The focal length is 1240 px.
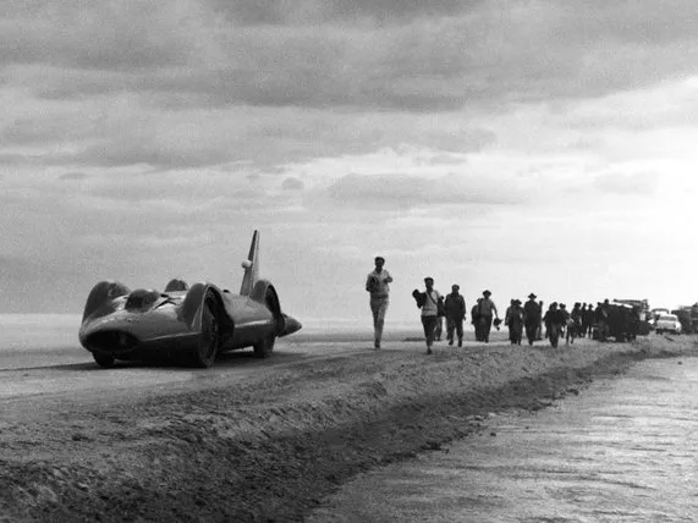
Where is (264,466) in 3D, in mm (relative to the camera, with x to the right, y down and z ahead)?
(-1043, 2532, 15307)

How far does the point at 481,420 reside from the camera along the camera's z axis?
2391 cm

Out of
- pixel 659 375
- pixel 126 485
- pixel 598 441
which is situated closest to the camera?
pixel 126 485

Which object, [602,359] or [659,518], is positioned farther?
[602,359]

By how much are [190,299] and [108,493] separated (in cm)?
1175

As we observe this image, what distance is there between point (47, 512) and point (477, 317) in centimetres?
3513

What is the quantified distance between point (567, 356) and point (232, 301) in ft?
64.3

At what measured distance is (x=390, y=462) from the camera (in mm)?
17691

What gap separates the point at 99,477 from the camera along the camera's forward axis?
469 inches

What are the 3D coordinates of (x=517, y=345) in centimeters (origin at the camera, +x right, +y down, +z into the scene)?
(558, 277, 4097)

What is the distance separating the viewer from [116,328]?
22.7 m

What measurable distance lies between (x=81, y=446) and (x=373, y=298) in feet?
55.6

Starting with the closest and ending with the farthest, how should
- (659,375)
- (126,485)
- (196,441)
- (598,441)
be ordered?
(126,485) < (196,441) < (598,441) < (659,375)

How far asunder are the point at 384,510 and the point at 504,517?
1303 millimetres

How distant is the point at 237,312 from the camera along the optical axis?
83.7ft

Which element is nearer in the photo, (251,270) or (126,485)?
(126,485)

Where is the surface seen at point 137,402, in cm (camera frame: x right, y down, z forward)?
(-282, 188, 1648)

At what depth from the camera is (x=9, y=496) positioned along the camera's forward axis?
10569mm

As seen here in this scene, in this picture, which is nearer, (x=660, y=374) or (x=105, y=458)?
(x=105, y=458)

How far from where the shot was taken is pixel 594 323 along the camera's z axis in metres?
65.7

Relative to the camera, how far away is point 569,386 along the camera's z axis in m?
33.9

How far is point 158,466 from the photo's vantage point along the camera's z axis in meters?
13.2

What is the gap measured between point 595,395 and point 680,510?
57.8ft
